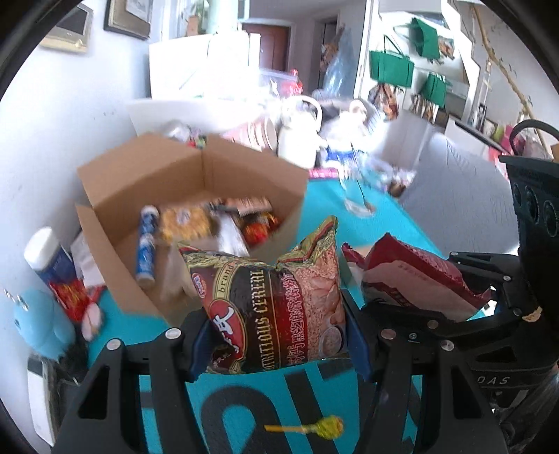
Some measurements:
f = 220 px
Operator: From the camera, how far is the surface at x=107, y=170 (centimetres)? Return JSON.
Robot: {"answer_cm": 30.8}
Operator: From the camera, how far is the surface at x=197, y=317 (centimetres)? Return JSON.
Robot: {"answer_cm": 8.3}
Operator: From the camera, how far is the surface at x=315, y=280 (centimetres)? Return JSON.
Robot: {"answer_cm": 8.6}
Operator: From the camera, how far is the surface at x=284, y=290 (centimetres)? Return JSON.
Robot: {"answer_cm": 8.1}
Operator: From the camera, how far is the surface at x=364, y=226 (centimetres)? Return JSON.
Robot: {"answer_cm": 39.2}
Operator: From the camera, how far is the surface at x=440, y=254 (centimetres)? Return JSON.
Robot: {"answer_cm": 35.0}
